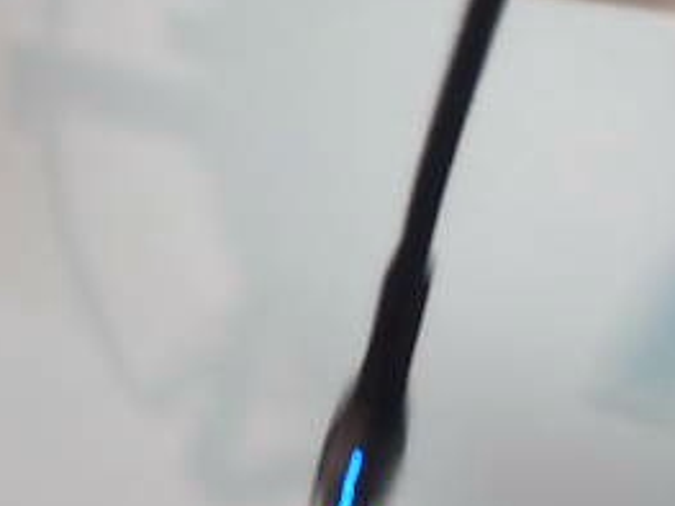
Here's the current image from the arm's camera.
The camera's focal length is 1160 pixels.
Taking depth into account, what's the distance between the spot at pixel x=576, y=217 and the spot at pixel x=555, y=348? About 2.4 centimeters.
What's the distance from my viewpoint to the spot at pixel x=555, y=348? About 19.2 centimeters.
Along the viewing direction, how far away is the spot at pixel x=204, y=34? About 21.5 centimeters.
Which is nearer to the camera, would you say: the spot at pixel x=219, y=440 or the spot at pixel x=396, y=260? The spot at pixel x=396, y=260.
